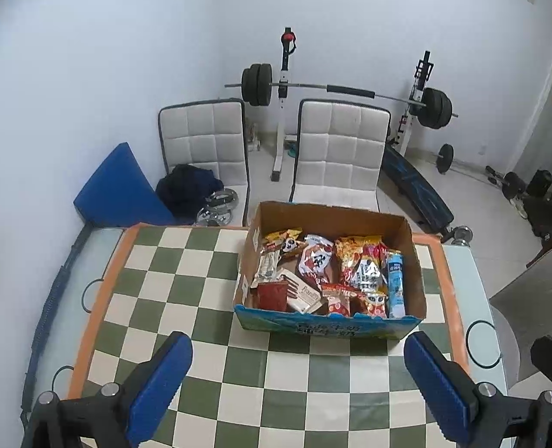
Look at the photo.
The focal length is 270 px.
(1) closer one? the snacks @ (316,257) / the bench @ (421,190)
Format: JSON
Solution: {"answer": "snacks"}
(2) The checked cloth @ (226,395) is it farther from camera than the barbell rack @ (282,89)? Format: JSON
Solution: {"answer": false}
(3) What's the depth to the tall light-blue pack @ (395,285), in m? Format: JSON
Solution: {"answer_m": 0.472}
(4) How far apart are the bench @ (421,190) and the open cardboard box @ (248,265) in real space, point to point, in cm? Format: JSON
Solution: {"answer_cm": 161.6}
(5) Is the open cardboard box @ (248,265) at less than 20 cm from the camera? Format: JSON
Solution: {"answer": false}
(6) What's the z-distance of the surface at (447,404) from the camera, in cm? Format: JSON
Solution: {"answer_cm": 5.8}
